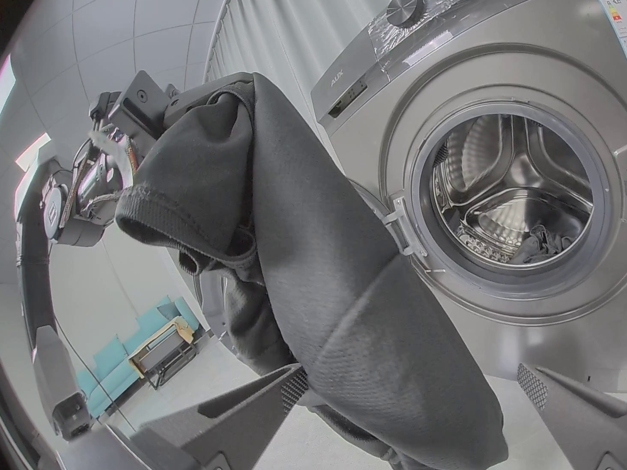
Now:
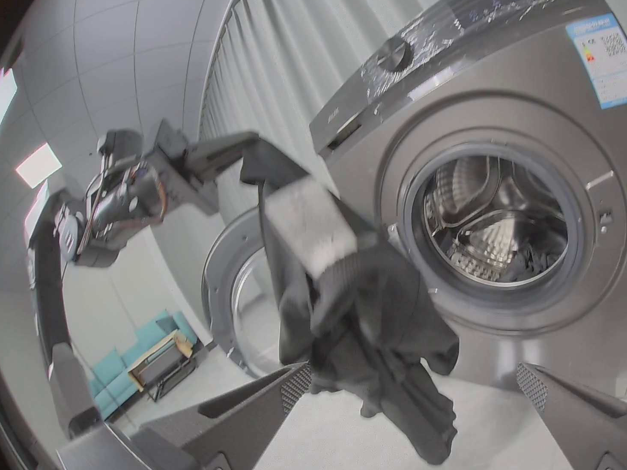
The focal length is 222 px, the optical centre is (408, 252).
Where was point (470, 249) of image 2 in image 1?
[478, 230]
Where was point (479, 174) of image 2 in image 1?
[490, 151]
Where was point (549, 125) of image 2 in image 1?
[574, 84]
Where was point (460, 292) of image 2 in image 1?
[469, 273]
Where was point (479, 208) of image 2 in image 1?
[490, 186]
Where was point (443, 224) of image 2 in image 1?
[451, 204]
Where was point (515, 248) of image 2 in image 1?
[526, 230]
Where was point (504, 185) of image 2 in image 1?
[517, 162]
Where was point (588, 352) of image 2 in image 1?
[605, 341]
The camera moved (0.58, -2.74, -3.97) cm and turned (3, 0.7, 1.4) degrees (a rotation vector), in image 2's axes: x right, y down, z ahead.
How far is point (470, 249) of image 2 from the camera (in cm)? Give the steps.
Same point in image 1: (478, 230)
Lens distortion: small
With the camera's turn undone = (478, 230) rotated by (-3, -0.7, -1.4) degrees = (474, 240)
Parallax in y = 240 - 249 = -9 px, too small to triangulate
Estimated depth ≈ 73.5 cm
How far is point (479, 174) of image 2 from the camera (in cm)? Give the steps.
Same point in image 1: (490, 151)
Lens distortion: too large to triangulate
Estimated depth ≈ 59.0 cm
